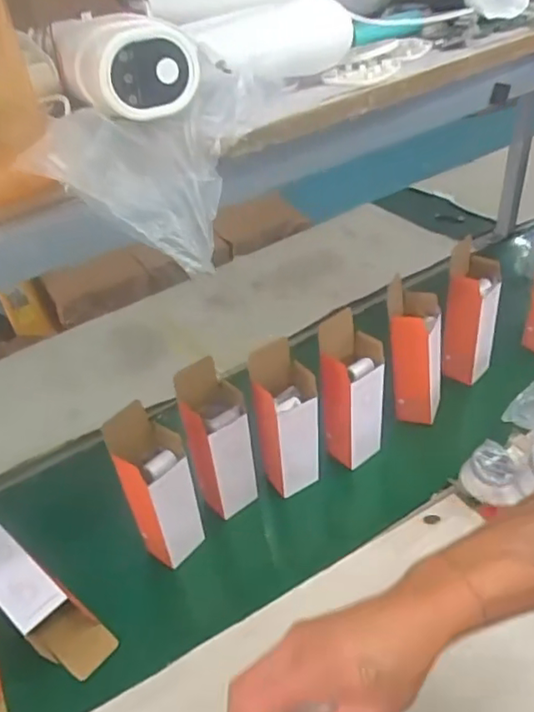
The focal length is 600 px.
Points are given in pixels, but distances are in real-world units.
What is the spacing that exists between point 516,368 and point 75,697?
1016 millimetres

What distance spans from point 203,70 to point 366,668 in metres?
0.382

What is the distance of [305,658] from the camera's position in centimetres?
36.3

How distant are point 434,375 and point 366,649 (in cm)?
59.8

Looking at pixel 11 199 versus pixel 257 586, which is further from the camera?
pixel 257 586

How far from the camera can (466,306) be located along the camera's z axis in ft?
3.149

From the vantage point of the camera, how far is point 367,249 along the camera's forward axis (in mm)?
1420

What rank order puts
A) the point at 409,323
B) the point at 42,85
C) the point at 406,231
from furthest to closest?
the point at 406,231 → the point at 409,323 → the point at 42,85

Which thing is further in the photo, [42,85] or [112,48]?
[42,85]

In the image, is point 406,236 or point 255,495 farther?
point 406,236

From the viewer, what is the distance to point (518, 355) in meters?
1.256

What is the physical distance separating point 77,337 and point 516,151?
95.4 cm

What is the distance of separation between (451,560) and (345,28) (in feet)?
1.258

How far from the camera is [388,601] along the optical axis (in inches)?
16.07

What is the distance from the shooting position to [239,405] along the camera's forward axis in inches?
31.23

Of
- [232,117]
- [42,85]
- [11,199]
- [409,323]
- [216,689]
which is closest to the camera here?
[11,199]

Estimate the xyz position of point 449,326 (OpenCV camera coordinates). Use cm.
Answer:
(29.2, -4.7, 98.0)

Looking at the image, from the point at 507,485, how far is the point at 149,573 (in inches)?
19.11

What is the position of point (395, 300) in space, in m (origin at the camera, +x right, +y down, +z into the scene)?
(0.189, -0.082, 0.901)

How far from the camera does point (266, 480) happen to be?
34.86 inches

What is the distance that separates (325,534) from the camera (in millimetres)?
957

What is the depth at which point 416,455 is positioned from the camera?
1.018m

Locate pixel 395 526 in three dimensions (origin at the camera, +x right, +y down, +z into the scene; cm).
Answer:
(17.2, 22.9, 80.9)
